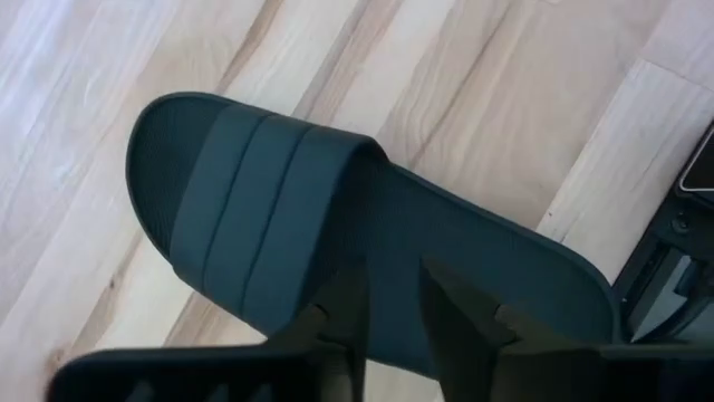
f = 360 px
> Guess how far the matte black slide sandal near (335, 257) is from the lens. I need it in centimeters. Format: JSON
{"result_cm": 14.4}
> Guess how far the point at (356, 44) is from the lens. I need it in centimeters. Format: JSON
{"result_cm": 19.6}
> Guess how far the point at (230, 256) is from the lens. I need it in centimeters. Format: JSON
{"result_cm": 14.0}
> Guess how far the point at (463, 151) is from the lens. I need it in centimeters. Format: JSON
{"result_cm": 18.8}
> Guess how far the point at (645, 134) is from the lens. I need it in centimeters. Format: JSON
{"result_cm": 17.8}
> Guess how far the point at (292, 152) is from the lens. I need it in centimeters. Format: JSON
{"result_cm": 14.0}
